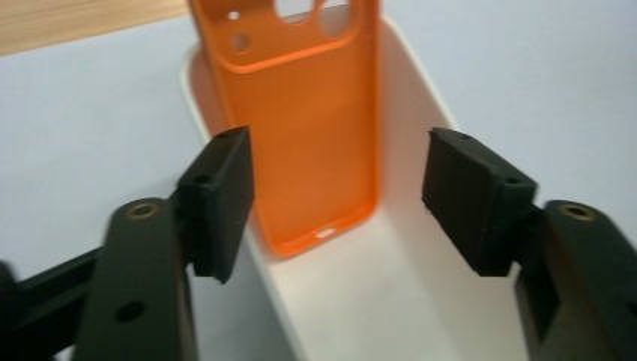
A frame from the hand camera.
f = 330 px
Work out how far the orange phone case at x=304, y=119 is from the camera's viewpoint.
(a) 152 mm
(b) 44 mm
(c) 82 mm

(a)

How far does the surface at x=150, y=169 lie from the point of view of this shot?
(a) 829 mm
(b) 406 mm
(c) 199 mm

(c)

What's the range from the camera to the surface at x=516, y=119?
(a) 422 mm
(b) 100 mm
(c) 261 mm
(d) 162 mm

(c)

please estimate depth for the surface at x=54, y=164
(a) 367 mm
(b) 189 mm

(b)

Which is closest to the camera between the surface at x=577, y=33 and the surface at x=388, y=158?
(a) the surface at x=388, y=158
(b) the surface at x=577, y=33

(a)

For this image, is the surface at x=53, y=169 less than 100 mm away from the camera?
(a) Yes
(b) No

(b)

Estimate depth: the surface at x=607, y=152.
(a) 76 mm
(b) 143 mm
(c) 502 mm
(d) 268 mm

(d)

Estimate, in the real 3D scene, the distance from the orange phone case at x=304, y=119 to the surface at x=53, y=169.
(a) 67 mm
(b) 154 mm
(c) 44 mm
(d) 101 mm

(b)

